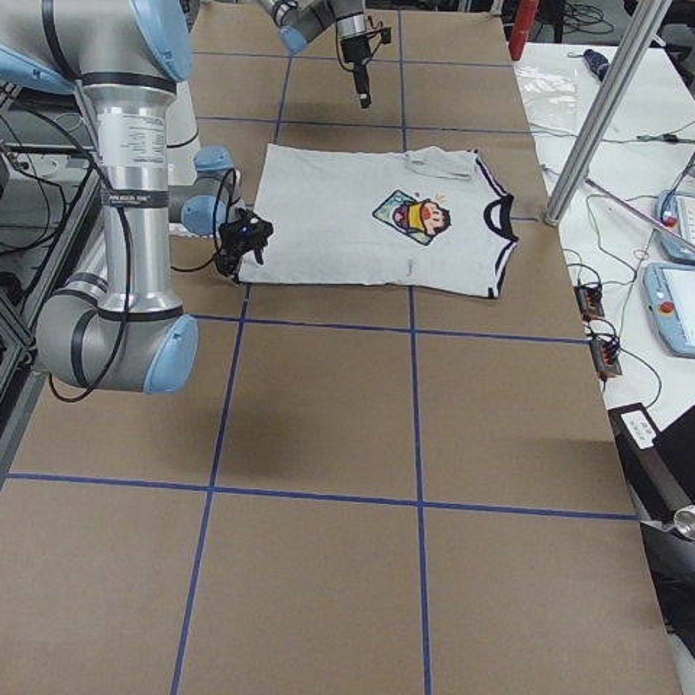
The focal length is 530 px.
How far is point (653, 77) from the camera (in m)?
2.074
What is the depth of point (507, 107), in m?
1.773
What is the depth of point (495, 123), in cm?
171.1
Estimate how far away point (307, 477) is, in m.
1.035
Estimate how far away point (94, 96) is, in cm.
65.5
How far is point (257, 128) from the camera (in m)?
1.696
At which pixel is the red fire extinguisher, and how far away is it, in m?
(523, 20), 2.022 m
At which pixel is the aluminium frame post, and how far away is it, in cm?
(620, 87), 111.7 cm
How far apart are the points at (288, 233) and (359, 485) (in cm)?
70.6
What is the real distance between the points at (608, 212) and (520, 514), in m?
1.084
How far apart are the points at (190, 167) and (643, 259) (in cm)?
126.4
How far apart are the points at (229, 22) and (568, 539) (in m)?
2.103
